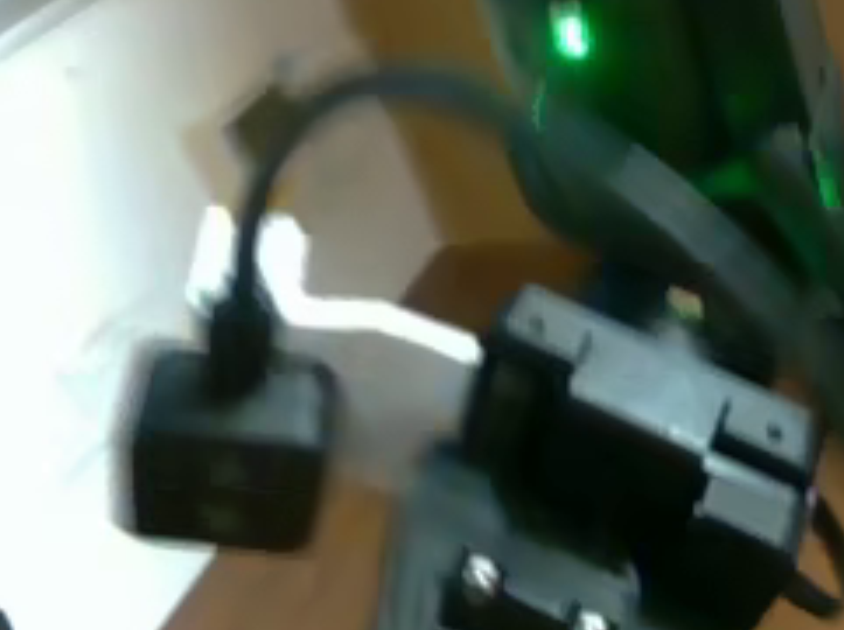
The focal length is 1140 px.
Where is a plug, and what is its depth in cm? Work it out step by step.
Location: (229, 449)
Edge pixels: (120, 434), (329, 459)
Span in pixels = sqrt((329 - 120)^2 + (459 - 434)^2) = 210 px
Real span ≈ 4.0 cm
Depth = focal length * real span / span in pixels = 1140 * 4.0 / 210 = 21.7 cm
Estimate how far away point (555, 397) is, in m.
0.204
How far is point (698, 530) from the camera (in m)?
0.192
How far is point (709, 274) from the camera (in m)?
0.245
